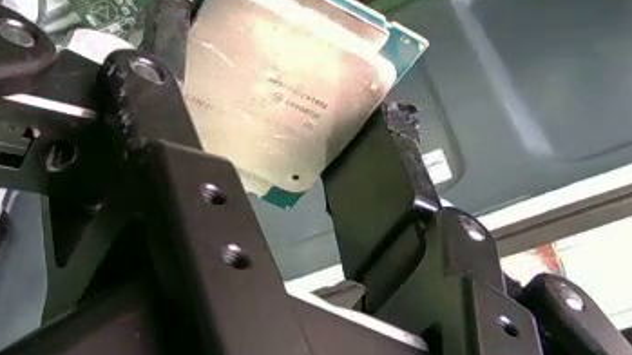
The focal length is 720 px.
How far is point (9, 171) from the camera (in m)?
0.105
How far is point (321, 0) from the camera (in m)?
0.139
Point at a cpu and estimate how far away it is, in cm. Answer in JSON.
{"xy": [287, 91], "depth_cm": 14.7}
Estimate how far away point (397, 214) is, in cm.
13.0
